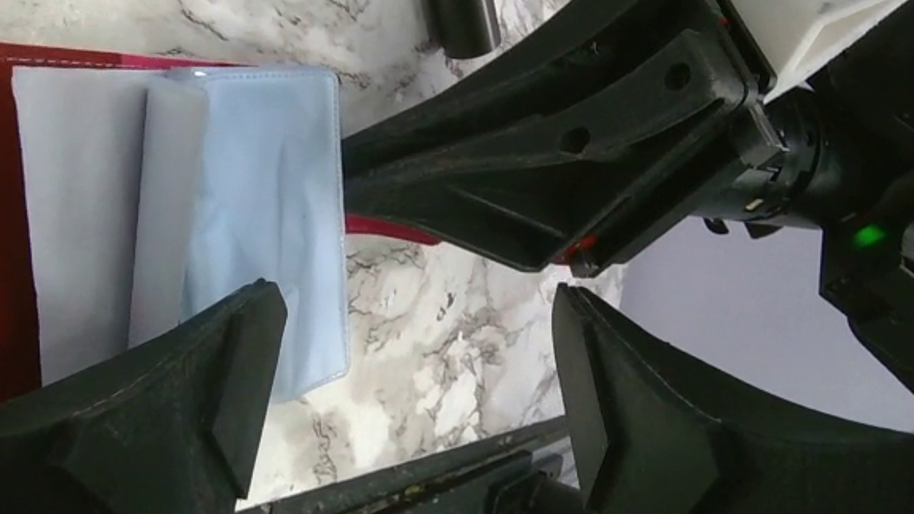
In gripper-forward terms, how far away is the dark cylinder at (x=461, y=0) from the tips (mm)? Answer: 165 mm
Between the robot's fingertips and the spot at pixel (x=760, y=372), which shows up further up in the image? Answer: the robot's fingertips
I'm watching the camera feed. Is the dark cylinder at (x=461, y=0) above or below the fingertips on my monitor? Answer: above
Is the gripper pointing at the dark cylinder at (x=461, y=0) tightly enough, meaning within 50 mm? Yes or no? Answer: yes
